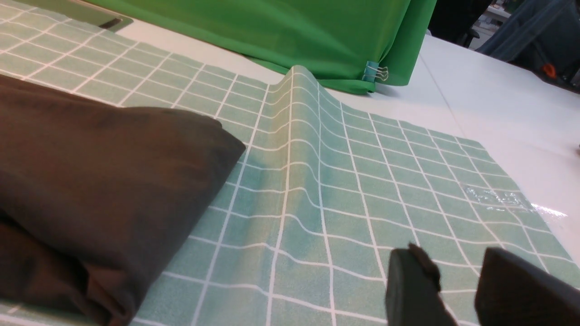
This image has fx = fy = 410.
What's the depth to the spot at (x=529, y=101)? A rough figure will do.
Close to 1.02 m.

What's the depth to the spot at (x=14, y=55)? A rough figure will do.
Close to 0.47 m.

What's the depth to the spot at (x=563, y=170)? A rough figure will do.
Close to 0.70 m.

